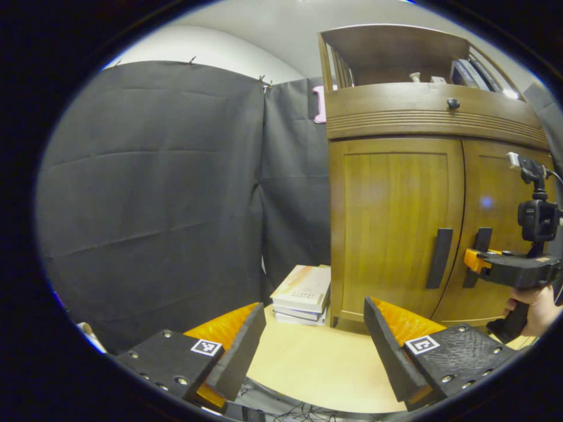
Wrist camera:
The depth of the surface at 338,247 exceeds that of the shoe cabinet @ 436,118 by 15.0 centimeters.
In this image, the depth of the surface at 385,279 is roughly 27.9 centimeters.
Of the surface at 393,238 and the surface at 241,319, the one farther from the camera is the surface at 393,238.
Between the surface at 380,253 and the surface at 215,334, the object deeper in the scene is the surface at 380,253.
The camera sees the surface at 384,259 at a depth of 27.7 centimeters.
